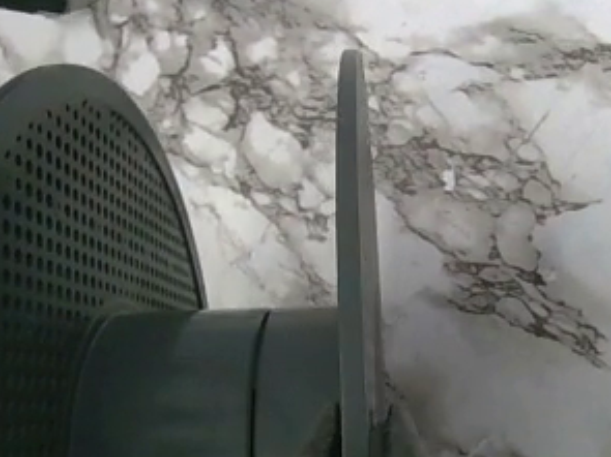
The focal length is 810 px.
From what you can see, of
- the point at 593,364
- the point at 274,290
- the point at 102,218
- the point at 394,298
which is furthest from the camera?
the point at 274,290

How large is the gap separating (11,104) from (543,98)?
0.658ft

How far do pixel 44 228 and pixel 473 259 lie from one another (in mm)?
173

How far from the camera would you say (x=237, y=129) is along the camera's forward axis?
14.60 inches

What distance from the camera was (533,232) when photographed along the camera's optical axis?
0.290 metres

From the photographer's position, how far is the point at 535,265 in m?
0.286

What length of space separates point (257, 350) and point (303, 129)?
0.205m

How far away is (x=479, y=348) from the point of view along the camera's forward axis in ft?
0.949

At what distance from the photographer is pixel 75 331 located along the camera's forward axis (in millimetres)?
172

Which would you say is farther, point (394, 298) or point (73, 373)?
point (394, 298)

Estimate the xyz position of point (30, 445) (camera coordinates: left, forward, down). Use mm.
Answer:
(49, 149, 39)

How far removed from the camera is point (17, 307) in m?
0.156

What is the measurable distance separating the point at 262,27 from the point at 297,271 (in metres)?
0.115

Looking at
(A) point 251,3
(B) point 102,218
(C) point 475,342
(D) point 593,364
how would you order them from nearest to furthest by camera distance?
(B) point 102,218
(D) point 593,364
(C) point 475,342
(A) point 251,3

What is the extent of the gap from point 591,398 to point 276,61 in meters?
0.199

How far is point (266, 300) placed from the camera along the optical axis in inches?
13.44

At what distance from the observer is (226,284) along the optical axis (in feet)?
1.159

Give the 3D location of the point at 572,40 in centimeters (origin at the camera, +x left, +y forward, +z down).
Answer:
(-9.9, 30.0, -7.0)

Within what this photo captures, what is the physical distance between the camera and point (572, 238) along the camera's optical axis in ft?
0.924

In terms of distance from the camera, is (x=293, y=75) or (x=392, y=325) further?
(x=293, y=75)

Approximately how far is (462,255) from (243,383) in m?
0.165

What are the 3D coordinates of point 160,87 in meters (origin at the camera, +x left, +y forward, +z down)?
(0.066, 0.400, -0.065)
